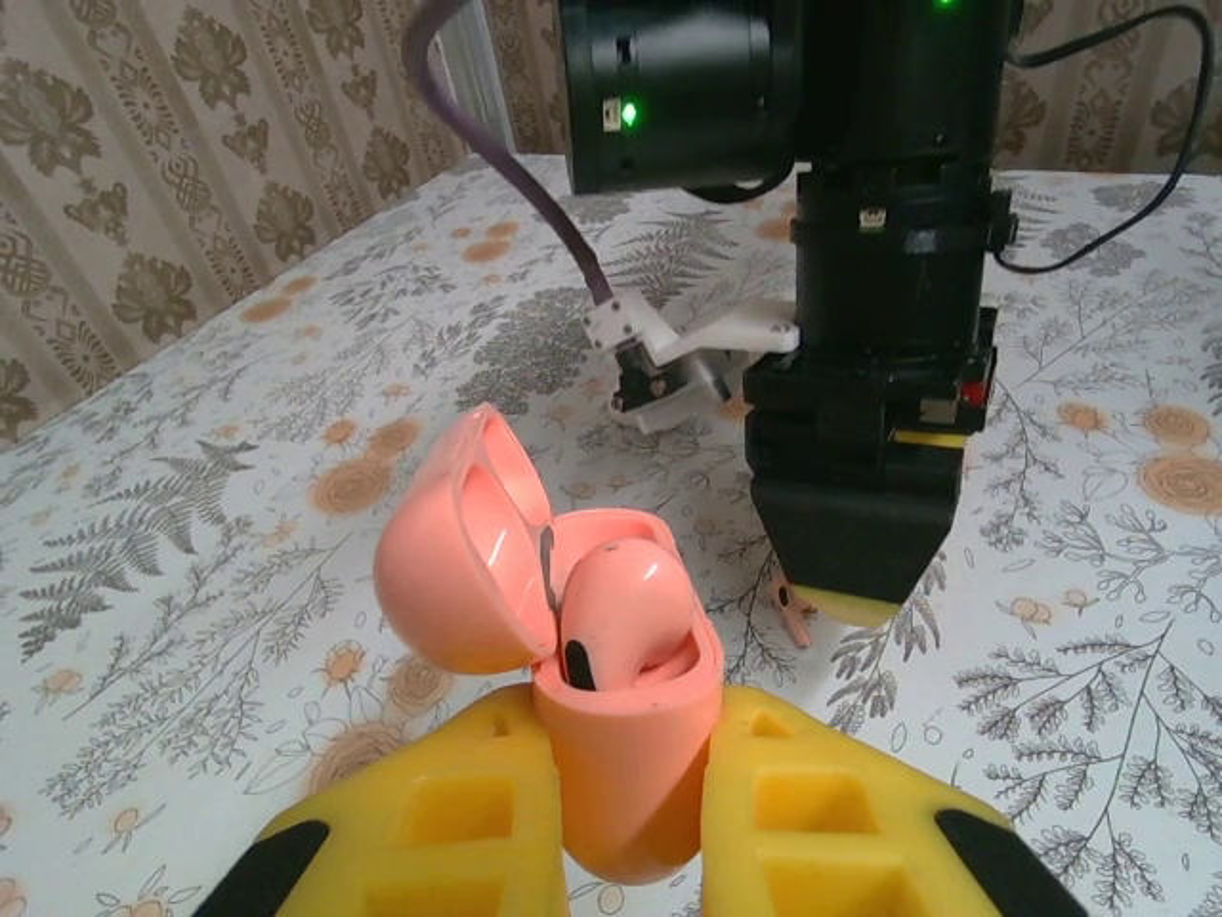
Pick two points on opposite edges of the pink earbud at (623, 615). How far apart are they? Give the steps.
Actual size ≈ 1.5 cm
Edges: (560, 615), (694, 615)
Size in pixels = 694 − 560 = 134 px
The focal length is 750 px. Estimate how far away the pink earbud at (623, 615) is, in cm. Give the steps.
Distance from the camera = focal length × actual size / size in pixels = 750 × 1.5 / 134 = 8.4 cm
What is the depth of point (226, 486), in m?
0.422
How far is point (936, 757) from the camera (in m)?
0.246
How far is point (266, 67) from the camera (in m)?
0.635
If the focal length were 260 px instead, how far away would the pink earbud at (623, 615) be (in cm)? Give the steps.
Distance from the camera = focal length × actual size / size in pixels = 260 × 1.5 / 134 = 2.9 cm
